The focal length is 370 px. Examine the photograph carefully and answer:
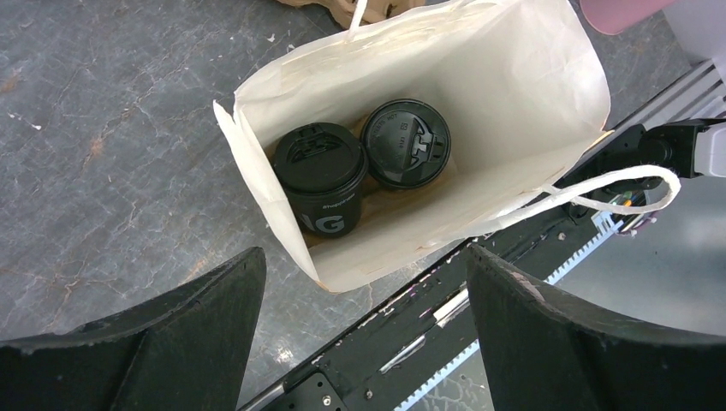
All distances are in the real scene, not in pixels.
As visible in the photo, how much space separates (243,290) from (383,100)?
29.5cm

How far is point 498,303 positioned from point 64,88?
0.486 metres

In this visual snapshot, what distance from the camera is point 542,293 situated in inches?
3.71

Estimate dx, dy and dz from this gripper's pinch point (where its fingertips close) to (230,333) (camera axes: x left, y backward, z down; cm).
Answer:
(3.9, 3.9, 1.9)

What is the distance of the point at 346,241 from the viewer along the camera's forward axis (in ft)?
1.177

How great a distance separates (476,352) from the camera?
0.501 meters

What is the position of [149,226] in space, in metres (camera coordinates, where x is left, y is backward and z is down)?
(0.244, -0.408, 0.022)

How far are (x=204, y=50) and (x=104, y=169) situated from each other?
17.5 centimetres

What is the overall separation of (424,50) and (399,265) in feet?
0.564

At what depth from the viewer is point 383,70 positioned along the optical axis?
0.289 m

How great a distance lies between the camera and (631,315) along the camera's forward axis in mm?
571

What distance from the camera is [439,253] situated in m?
0.496

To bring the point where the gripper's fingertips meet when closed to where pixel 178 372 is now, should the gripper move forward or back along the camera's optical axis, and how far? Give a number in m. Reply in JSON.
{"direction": "back", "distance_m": 0.069}

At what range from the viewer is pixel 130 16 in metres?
0.411

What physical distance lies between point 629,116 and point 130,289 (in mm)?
745

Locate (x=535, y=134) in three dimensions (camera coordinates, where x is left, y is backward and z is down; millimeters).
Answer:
(-133, -294, -57)

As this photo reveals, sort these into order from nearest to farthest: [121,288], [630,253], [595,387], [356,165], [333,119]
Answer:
1. [595,387]
2. [356,165]
3. [333,119]
4. [121,288]
5. [630,253]

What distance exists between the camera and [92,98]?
1.307 feet

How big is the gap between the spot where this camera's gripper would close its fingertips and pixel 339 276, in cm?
6.9

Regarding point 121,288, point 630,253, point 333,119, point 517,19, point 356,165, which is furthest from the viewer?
point 630,253

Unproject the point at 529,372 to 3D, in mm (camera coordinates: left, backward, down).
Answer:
(-39, -90, 40)

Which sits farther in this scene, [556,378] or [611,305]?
[611,305]

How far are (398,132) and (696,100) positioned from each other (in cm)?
60.7

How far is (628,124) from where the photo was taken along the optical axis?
0.585m

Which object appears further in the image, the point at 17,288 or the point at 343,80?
the point at 17,288

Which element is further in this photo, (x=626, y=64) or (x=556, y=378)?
(x=626, y=64)

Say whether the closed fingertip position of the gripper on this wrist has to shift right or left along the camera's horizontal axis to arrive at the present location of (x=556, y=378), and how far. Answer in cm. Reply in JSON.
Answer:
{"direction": "right", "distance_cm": 4.1}
